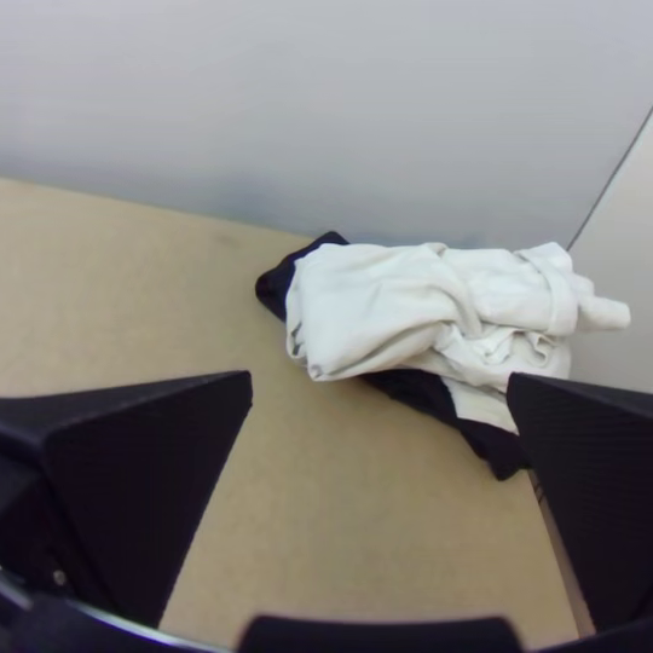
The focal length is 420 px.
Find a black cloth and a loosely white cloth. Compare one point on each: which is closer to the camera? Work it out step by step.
Black cloth: pixel (411, 386), depth ≈ 36.0 cm
Loosely white cloth: pixel (464, 313), depth ≈ 32.2 cm
Comparison: 32.2 < 36.0
Closer: loosely white cloth
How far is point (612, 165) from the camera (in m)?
0.638
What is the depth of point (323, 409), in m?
0.348
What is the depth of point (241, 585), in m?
0.207
